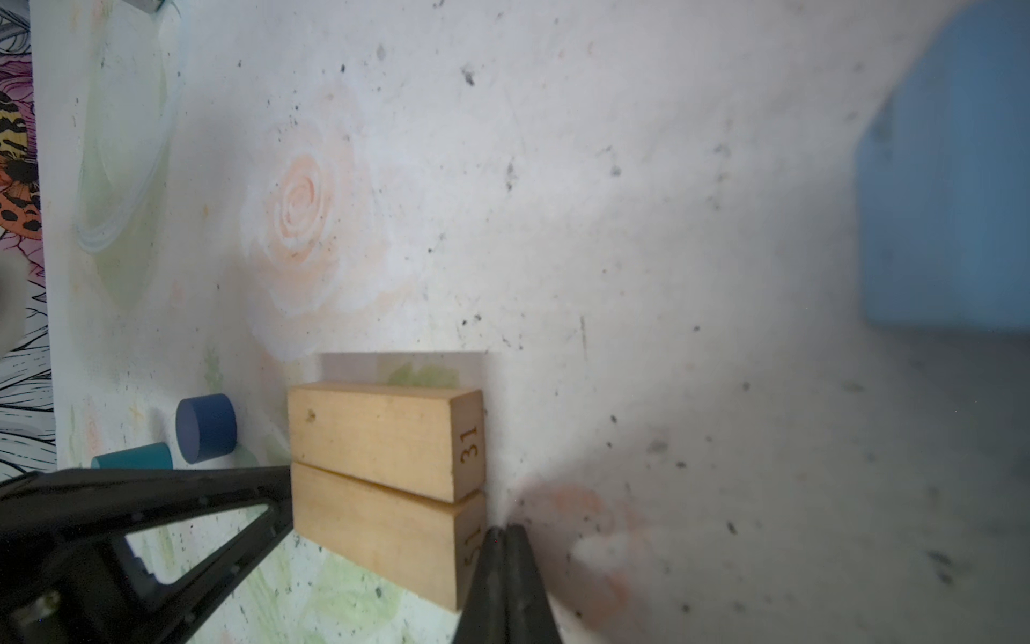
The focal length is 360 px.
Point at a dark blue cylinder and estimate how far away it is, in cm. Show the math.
Pixel: (205, 417)
Edges: (176, 433), (235, 424)
Apparent span = sqrt((235 - 176)^2 + (433 - 424)^2) = 60 px
Actual span: about 2.9 cm
Distance = focal length * actual span / apparent span = 360 * 2.9 / 60 = 17.4 cm
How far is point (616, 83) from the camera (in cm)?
7.9
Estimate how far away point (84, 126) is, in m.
0.30
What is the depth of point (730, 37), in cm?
6.8
